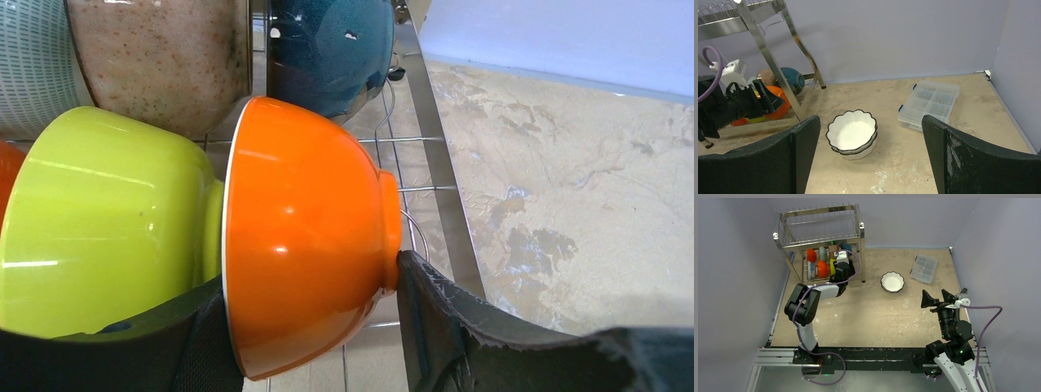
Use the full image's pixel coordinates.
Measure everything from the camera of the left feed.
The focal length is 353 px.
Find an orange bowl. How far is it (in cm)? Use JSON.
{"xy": [303, 227], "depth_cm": 10.4}
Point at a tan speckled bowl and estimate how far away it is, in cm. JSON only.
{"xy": [163, 57], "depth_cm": 14.9}
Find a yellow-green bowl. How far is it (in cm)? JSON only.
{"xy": [98, 219], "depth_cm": 10.6}
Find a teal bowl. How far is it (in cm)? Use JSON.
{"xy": [328, 49], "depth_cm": 16.2}
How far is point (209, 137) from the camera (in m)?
0.28
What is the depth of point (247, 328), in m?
0.10
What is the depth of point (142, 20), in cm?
13.9
